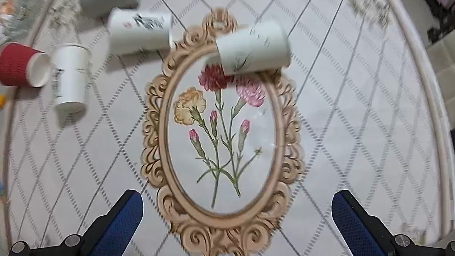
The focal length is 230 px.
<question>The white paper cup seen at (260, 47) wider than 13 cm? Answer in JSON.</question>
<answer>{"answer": false}</answer>
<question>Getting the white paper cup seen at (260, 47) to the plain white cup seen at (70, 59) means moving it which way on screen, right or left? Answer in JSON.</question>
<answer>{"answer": "left"}</answer>
